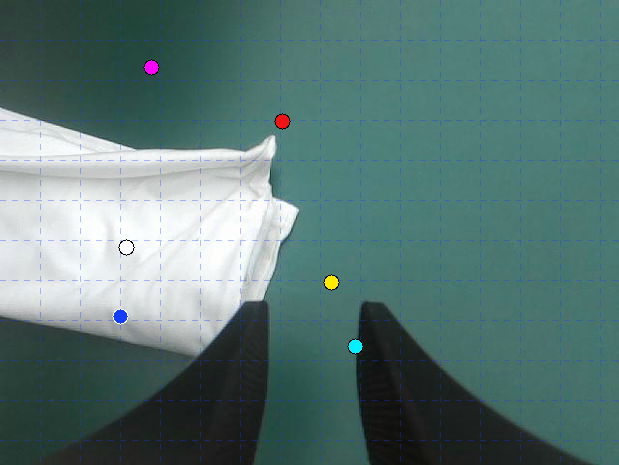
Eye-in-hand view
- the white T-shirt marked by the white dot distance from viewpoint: 0.36 metres
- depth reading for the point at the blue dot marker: 0.34 metres
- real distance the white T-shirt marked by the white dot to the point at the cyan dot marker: 0.19 metres
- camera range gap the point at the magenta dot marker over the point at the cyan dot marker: 0.06 metres
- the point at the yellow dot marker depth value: 0.37 metres
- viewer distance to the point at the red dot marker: 0.41 metres
